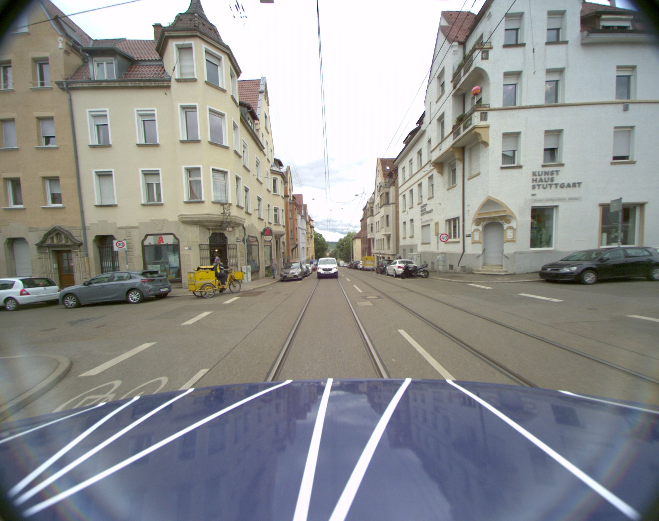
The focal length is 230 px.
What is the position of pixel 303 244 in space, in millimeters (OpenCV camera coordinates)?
(-6253, -4204, 53534)

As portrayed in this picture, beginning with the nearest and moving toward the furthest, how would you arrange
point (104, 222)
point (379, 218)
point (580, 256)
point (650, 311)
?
point (650, 311) < point (580, 256) < point (104, 222) < point (379, 218)

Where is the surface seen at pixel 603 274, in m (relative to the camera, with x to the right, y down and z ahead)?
(11.09, 0.46, 9.41)

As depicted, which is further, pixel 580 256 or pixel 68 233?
pixel 68 233

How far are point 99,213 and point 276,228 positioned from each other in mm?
14214

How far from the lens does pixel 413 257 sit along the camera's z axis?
917 inches

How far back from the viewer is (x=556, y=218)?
1299 cm

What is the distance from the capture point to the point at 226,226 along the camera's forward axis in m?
13.6

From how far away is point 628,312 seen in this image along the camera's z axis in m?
6.02

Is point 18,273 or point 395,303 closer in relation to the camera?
point 395,303

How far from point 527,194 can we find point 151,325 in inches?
712

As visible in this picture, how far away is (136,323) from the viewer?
22.9 feet

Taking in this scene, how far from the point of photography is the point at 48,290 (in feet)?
35.0

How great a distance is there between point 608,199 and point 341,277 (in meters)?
17.5

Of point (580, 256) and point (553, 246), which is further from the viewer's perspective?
point (553, 246)

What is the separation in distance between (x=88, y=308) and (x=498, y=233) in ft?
71.0

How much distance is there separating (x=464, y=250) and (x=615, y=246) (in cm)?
762

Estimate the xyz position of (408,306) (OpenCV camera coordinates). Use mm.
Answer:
(2623, 1477, 7815)

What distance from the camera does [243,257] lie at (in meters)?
15.8

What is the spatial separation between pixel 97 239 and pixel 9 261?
5.20 m

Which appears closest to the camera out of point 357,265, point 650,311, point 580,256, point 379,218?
point 650,311

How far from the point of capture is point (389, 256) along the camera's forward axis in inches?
1382

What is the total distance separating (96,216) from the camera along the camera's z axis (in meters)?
13.0
